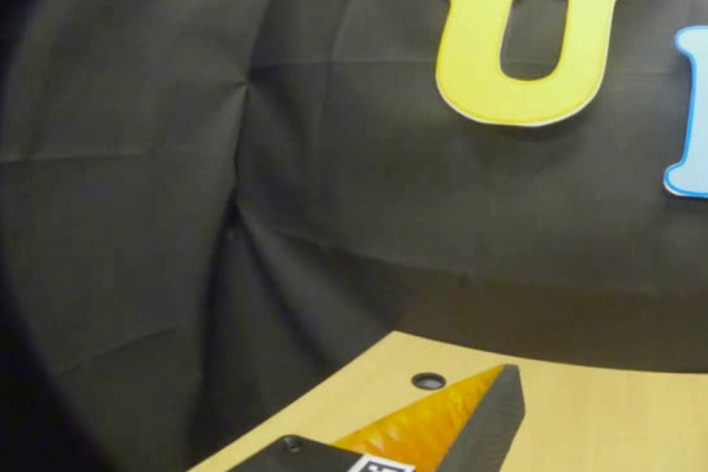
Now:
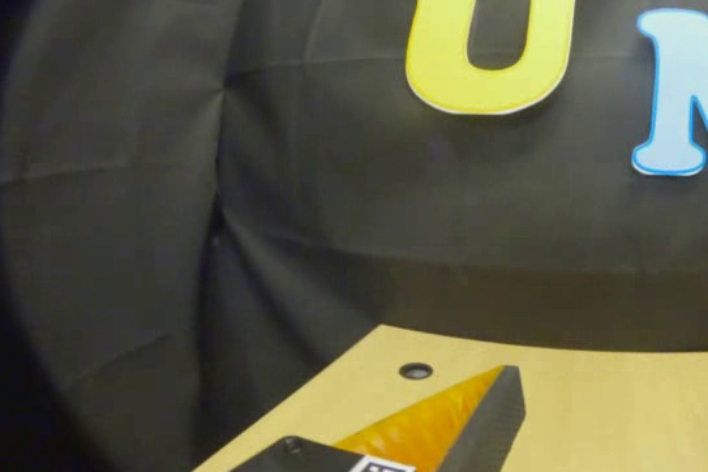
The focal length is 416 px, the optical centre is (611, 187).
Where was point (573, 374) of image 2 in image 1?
[587, 388]
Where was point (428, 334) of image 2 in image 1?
[443, 344]
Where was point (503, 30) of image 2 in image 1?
[538, 40]
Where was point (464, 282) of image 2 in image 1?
[483, 294]
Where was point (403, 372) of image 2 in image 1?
[416, 381]
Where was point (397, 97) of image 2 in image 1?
[425, 102]
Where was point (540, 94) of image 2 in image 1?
[573, 107]
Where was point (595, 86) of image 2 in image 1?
[629, 102]
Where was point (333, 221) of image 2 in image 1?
[352, 224]
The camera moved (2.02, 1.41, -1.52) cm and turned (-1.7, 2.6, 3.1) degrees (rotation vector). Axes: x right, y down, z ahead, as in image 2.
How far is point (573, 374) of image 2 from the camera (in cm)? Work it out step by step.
In image 1: (587, 388)
Lens distortion: too large to triangulate
Depth ≈ 67.1 cm
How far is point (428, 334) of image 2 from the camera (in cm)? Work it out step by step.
In image 1: (443, 344)
Lens distortion: too large to triangulate
Depth ≈ 74.3 cm
